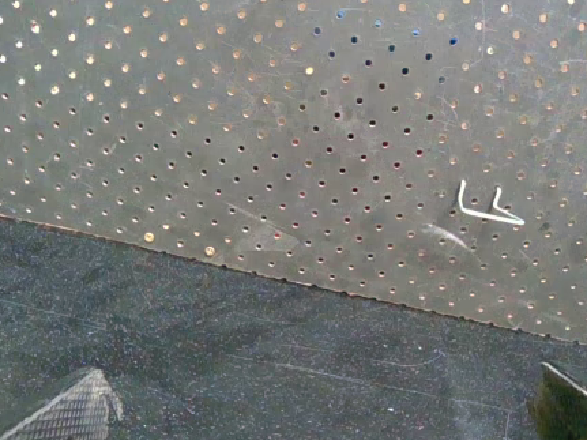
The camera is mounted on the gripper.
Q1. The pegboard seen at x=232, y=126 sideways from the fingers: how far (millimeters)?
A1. Approximately 74 millimeters left.

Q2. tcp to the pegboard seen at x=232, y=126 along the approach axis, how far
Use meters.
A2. About 0.253 meters along the axis.

